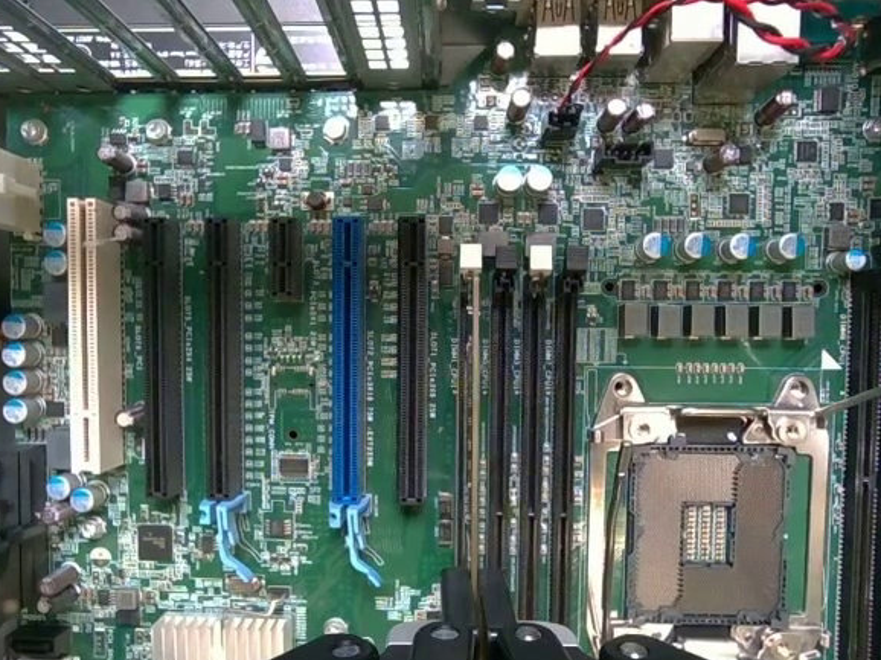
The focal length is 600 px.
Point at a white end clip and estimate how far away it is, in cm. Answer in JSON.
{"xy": [473, 255], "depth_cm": 17.7}
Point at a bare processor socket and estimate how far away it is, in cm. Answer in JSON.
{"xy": [703, 522], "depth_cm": 19.4}
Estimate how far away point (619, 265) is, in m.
0.194
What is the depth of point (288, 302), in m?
0.198
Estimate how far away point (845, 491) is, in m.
0.193
